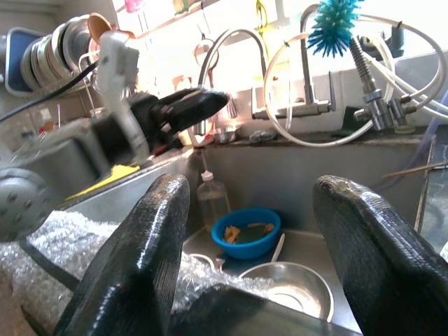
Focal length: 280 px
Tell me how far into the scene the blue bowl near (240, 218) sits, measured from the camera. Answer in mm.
720 mm
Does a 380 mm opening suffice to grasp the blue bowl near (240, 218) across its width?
yes
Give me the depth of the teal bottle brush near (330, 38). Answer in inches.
14.8 in
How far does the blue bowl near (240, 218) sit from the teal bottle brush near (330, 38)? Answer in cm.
47.5 cm
